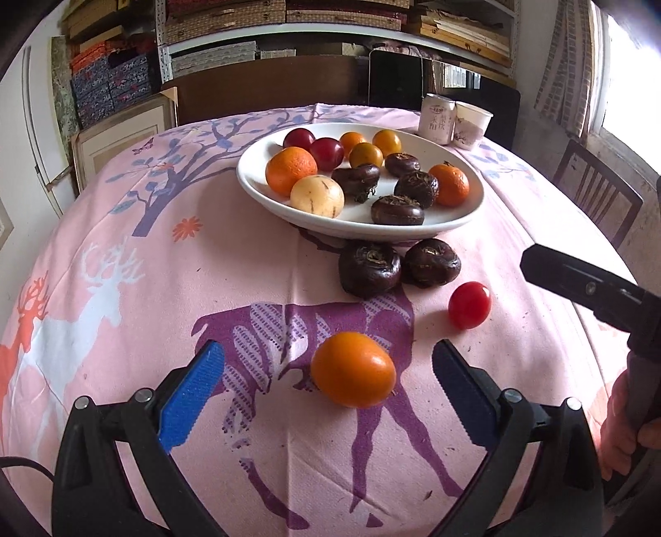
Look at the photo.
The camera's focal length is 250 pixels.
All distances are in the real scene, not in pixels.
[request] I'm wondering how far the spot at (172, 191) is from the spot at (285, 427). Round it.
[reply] 11 in
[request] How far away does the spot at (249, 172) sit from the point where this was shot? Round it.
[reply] 9 in
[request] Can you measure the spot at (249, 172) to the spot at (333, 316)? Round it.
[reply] 7 in
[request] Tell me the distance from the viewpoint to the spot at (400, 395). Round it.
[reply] 5 in
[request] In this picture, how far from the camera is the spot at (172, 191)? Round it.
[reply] 10 in
